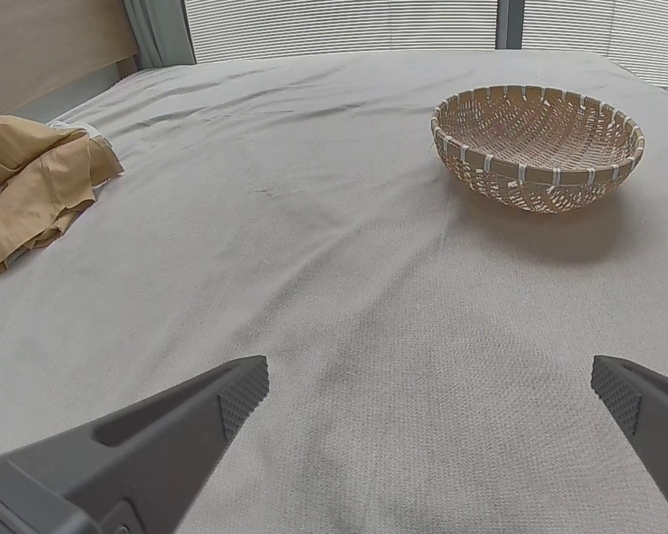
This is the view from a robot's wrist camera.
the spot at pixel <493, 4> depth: 1050 mm.
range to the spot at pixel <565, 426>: 193 mm.
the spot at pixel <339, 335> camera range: 291 mm.
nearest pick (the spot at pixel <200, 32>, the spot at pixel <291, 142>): The spot at pixel <291, 142>.
